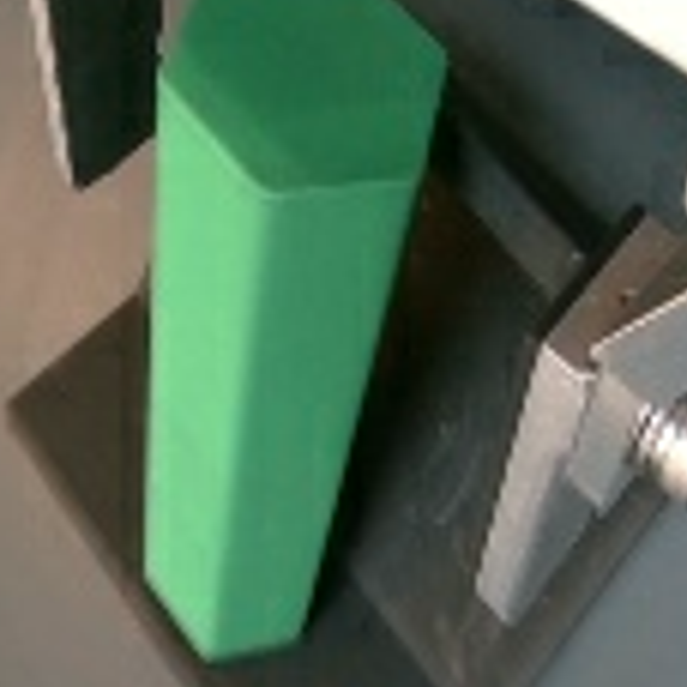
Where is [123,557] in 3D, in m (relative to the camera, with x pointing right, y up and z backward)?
(-0.049, -0.036, -0.204)

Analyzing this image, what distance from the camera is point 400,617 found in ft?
0.676

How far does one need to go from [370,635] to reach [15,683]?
0.126m

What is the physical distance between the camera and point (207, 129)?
0.405ft

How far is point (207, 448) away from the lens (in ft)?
0.515

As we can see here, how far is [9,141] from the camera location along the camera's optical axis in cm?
26.6

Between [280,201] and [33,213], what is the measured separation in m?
0.162

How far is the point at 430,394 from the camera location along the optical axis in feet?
0.665

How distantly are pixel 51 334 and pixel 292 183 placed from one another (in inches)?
6.24

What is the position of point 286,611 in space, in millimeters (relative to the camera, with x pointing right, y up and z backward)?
(-12, -41, -190)

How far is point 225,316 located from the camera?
136 mm

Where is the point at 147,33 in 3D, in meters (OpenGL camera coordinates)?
(-0.033, 0.039, -0.161)

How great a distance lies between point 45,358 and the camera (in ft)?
0.857

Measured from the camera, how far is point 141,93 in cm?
16.6

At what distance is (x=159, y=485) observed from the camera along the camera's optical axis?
178 millimetres

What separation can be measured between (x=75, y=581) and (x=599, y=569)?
14.5cm

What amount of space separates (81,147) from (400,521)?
3.57 inches
